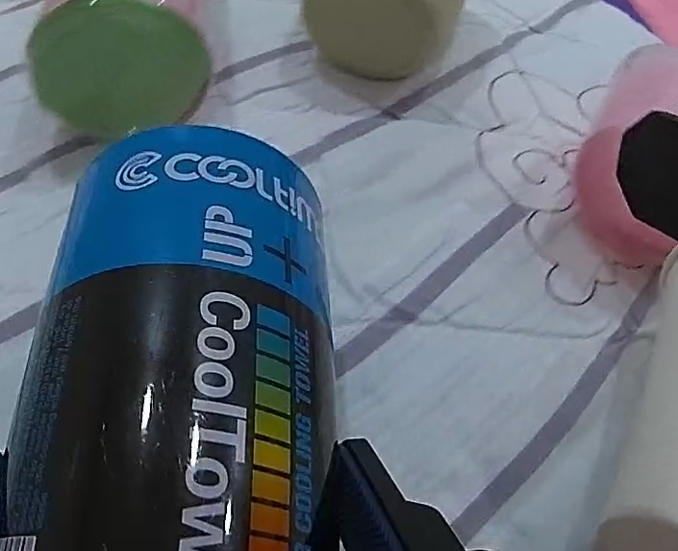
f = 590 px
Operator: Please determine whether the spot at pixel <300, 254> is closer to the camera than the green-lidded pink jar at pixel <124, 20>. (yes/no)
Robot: Yes.
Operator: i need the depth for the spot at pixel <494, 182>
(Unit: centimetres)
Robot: Roughly 21.8 centimetres.
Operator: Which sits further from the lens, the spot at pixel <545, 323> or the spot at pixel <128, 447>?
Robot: The spot at pixel <545, 323>.
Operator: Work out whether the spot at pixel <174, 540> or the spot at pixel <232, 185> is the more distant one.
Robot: The spot at pixel <232, 185>.
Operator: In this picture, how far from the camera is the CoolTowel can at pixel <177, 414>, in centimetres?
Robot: Roughly 8.2 centimetres.
